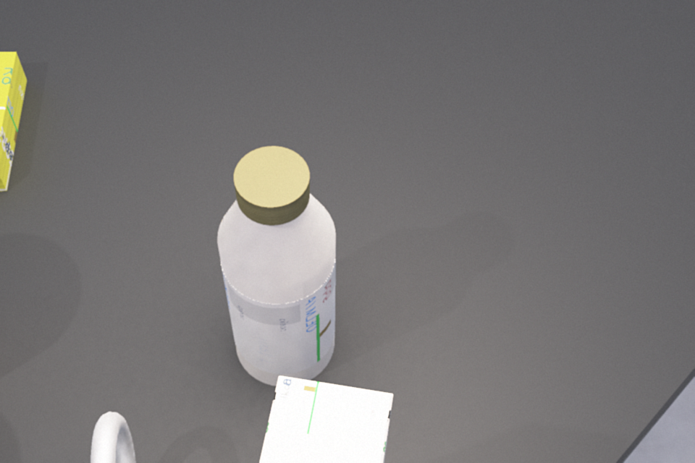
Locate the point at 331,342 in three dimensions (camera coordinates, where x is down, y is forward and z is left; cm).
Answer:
(5.6, 49.7, 0.8)

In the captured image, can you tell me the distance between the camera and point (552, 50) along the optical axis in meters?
0.629

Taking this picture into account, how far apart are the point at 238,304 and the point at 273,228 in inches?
2.24

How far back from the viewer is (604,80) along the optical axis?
0.616m

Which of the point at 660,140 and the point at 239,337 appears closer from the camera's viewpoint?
the point at 239,337

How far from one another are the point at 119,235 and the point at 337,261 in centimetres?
12.2

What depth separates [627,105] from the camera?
605 millimetres

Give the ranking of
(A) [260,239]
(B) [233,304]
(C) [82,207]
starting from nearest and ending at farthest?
(A) [260,239] → (B) [233,304] → (C) [82,207]

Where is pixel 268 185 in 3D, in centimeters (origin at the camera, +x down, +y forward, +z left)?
(-1.8, 39.0, 3.1)

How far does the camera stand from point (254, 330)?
45.4 cm

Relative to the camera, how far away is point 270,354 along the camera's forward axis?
47.0 cm

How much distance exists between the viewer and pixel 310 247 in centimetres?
41.3

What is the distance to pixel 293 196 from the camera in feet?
1.272

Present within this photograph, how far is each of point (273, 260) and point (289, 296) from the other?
24 mm

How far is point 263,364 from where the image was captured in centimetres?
48.2

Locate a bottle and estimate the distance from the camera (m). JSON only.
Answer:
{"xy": [279, 268], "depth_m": 0.411}

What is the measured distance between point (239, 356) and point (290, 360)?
3.6cm

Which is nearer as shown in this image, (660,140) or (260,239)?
(260,239)
